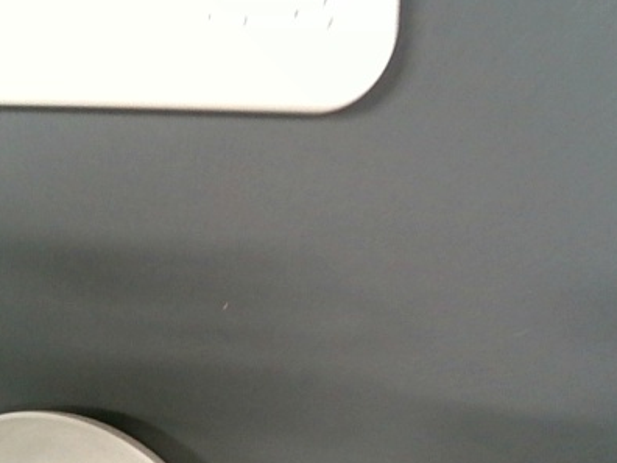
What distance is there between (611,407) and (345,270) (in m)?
0.148

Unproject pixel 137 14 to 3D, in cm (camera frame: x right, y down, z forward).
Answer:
(-8.3, -10.5, 29.8)

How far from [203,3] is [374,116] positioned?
97 millimetres

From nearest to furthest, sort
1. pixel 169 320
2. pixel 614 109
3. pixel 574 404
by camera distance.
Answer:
pixel 614 109 → pixel 574 404 → pixel 169 320

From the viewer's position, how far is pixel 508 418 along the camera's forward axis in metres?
0.305

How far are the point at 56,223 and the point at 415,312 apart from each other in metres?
0.198

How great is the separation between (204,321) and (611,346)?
0.205 metres

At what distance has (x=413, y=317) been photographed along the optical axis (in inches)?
11.96

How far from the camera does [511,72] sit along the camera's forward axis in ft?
0.911

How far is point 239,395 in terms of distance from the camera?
32.8 centimetres

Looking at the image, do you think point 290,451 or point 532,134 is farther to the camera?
point 290,451

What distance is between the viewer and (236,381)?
326mm

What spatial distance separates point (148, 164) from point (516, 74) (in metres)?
0.183

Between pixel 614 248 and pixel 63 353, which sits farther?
pixel 63 353

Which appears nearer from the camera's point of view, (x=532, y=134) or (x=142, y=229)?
(x=532, y=134)

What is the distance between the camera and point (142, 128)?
310 mm

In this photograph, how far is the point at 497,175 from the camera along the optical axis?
286 mm

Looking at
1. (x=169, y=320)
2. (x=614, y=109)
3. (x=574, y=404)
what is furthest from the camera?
(x=169, y=320)

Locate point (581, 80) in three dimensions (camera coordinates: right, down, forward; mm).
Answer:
(120, -66, 273)

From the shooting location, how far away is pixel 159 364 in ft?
1.091

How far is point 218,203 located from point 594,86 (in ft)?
0.599

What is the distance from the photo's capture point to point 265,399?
1.067ft

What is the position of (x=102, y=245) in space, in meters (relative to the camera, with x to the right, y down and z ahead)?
(-0.112, 0.008, 0.325)
